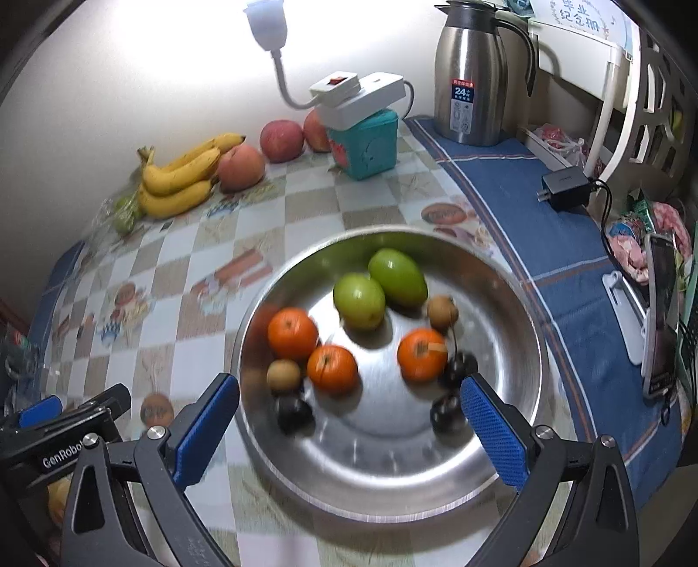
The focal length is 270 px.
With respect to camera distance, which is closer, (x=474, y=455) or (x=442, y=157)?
(x=474, y=455)

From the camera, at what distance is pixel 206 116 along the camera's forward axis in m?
0.356

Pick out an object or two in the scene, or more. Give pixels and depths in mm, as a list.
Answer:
- round steel bowl [501, 342]: 188 mm

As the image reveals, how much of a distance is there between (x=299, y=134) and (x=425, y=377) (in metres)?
0.387

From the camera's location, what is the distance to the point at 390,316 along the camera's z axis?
22.2cm

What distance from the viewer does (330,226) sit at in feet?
0.933

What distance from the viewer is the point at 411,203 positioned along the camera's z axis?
291 mm

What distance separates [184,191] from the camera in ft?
1.115

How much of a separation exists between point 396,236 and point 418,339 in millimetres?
98

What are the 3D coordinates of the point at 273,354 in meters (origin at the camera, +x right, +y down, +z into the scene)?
(-0.060, 0.044, 0.207)

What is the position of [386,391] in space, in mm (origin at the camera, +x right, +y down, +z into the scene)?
(29, 69, 191)

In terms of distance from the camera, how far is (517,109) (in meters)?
0.370

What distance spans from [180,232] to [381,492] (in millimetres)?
396

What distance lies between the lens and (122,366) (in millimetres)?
230

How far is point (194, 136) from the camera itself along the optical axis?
1.239 ft

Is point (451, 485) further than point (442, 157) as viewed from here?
No

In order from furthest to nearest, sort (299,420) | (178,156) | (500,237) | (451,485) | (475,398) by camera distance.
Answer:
(178,156)
(500,237)
(299,420)
(451,485)
(475,398)

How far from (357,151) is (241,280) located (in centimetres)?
20.3
